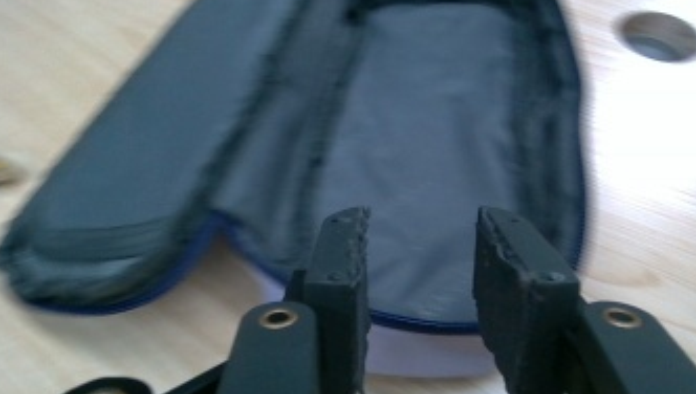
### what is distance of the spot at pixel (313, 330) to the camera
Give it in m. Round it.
0.07 metres.

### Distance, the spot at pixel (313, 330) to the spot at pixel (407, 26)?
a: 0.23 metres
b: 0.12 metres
a: 0.23 metres

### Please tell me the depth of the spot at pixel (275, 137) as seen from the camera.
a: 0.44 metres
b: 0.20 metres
b: 0.20 metres

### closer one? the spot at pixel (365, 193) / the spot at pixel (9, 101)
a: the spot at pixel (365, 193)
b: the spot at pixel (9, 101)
a: the spot at pixel (365, 193)

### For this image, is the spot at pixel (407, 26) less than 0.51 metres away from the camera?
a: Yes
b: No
a: Yes

